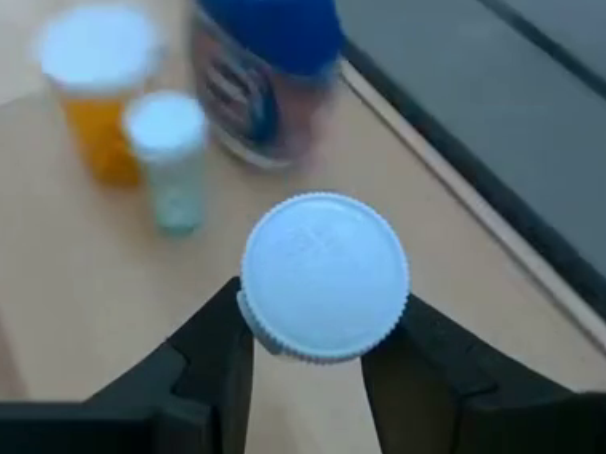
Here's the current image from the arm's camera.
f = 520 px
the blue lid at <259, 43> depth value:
178 mm
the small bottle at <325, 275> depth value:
79 mm
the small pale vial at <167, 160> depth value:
173 mm
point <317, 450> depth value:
182 mm
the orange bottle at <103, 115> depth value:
183 mm
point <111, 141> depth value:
199 mm
